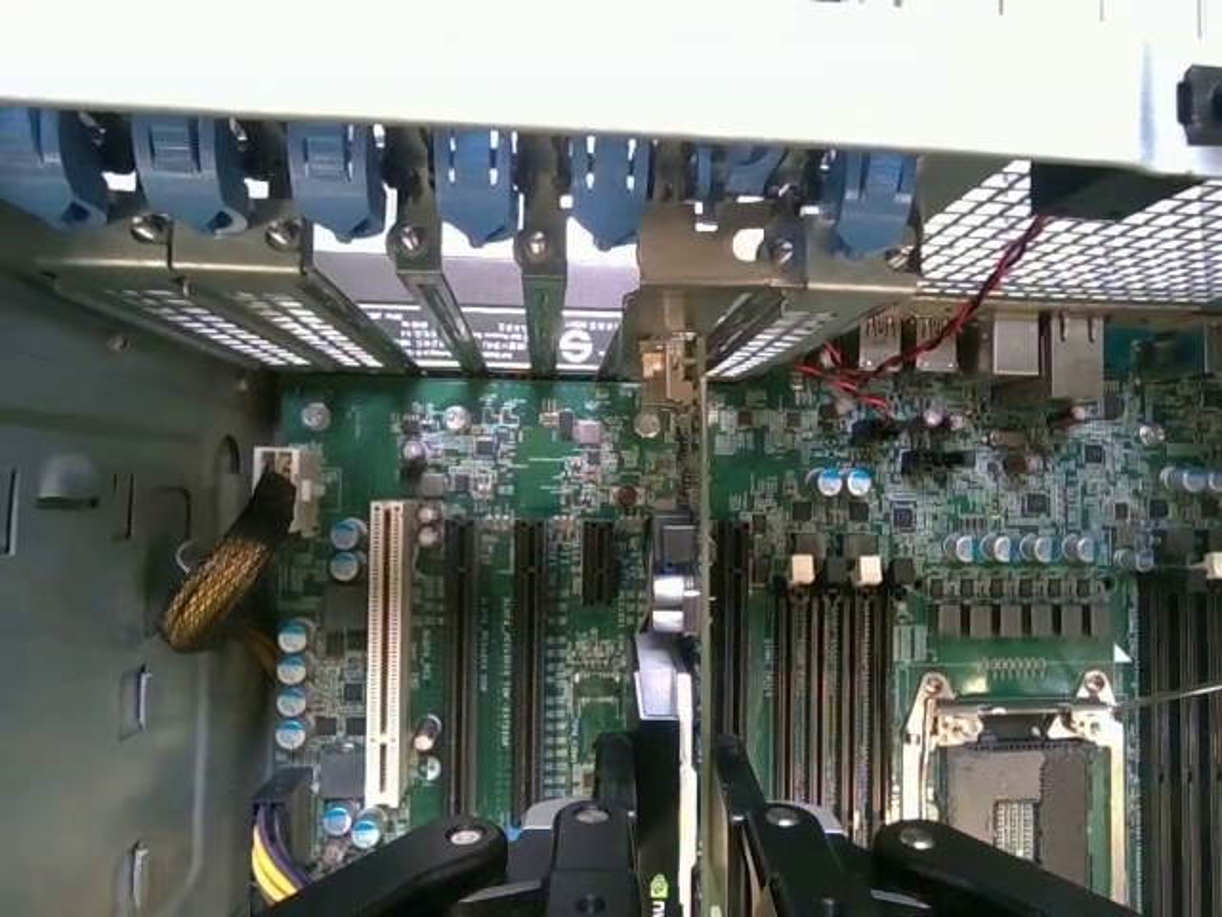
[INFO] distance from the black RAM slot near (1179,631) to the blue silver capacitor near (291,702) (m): 0.280
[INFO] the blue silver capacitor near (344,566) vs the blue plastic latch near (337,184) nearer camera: blue plastic latch
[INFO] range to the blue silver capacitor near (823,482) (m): 0.232
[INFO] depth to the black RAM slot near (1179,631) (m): 0.244
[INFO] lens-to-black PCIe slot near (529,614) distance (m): 0.229
